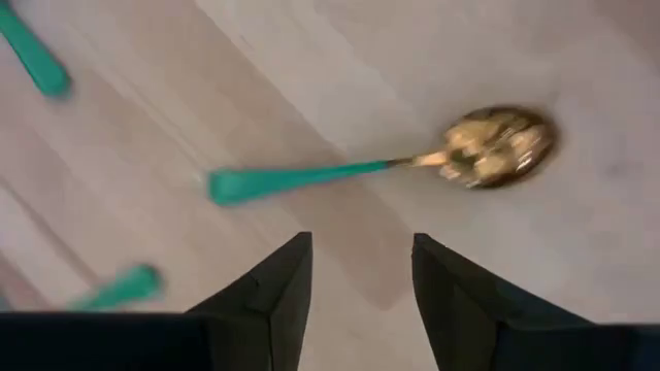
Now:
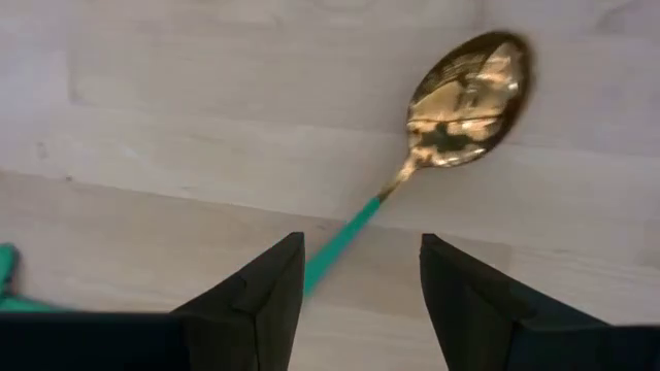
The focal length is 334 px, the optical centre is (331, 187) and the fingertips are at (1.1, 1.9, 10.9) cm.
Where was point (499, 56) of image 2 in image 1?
[534, 133]
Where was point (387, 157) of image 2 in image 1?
[412, 141]
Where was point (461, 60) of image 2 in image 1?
[510, 116]
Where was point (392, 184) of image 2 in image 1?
[401, 162]
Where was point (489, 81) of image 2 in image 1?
[515, 146]
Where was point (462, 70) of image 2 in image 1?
[505, 123]
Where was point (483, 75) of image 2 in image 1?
[515, 139]
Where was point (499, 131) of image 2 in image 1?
[497, 181]
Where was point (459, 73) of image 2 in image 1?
[501, 124]
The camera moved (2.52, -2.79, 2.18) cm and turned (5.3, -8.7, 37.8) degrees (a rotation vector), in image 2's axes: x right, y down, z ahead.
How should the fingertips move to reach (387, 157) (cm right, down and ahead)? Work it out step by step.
Same point in image 1: (412, 141)
Lens distortion: small
Without the rotation = (412, 141) rotated by (-5.3, 8.7, -37.8) degrees = (425, 112)
Shift in y = 112 - 157 = -45 px
Pixels from centre = 112 - 187 = -75 px
Depth = (focal length * move down - pixels from centre * move ahead) / shift = (334 * (-2.79) - (-75) * 2.18) / (-45) = (-931.86 - (-163.5)) / (-45) = -768.36 / (-45) = 17.1 cm
Right of the camera = (x - centre x) * depth / focal length = (387 - 331) * 17.1 / 334 = 2.9 cm
Down from the camera = (y - centre y) * depth / focal length = (157 - 187) * 17.1 / 334 = -1.5 cm
Offset = (right, down, depth) - fingertips = (2.9, -1.5, 17.1) - (1.1, 1.9, 10.9) = (1.8, -3.4, 6.2) cm
Between the fingers? no
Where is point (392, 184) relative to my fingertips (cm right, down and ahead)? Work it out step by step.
Same point in image 1: (401, 162)
Lens distortion: small
Without the rotation = (401, 162) rotated by (-5.3, 8.7, -37.8) degrees = (430, 135)
Shift in y = 135 - 184 = -49 px
Pixels from centre = 135 - 187 = -52 px
Depth = (focal length * move down - pixels from centre * move ahead) / shift = (334 * (-2.79) - (-52) * 2.18) / (-49) = (-931.86 - (-113.36)) / (-49) = -818.5 / (-49) = 16.7 cm
Right of the camera = (x - centre x) * depth / focal length = (392 - 331) * 16.7 / 334 = 3.0 cm
Down from the camera = (y - centre y) * depth / focal length = (184 - 187) * 16.7 / 334 = -0.1 cm
Offset = (right, down, depth) - fingertips = (3.0, -0.1, 16.7) - (1.1, 1.9, 10.9) = (1.9, -2.0, 5.8) cm
Between the fingers? no
